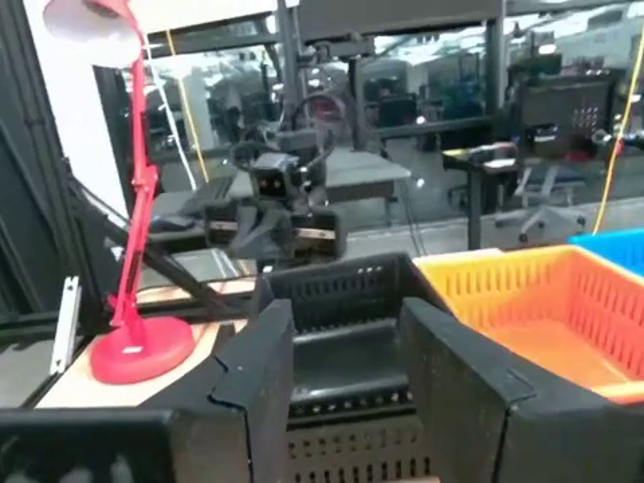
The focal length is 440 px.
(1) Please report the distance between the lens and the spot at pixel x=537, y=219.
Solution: 331 centimeters.
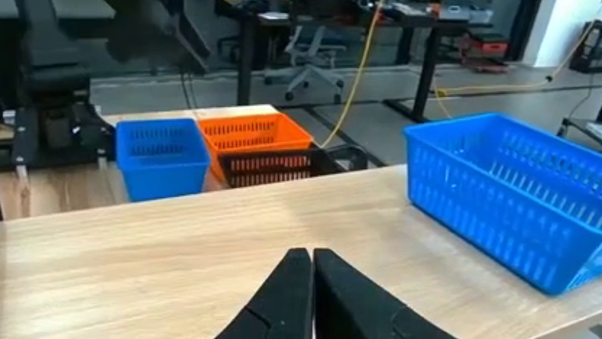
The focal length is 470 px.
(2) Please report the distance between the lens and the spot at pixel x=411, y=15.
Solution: 303 centimeters.
